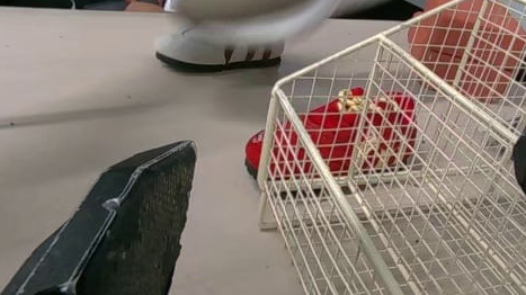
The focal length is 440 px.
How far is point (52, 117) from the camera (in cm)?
37.5
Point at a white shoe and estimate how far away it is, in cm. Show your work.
Position in the image: (179, 50)
Opposite edges: (155, 43), (279, 63)
Size in the image = sqrt((279 - 155)^2 + (63 - 43)^2) = 126 px
Real size: about 14.8 cm
Depth = focal length * real size / size in the image = 440 * 14.8 / 126 = 51.7 cm
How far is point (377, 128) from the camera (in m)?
0.330
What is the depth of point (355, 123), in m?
0.336
